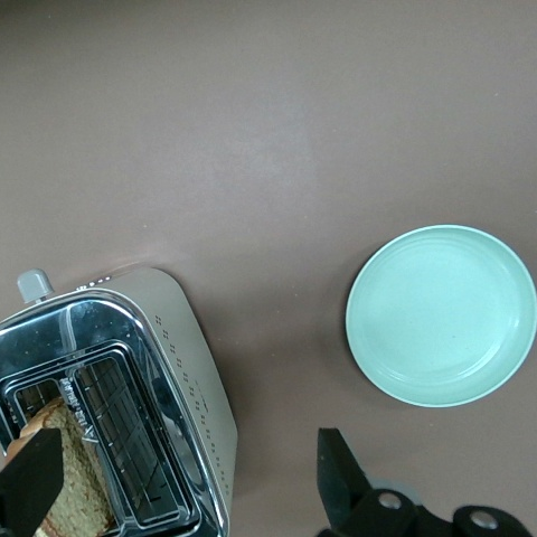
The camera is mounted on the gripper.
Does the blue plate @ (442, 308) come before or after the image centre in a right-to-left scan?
before
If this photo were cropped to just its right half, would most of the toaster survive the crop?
no
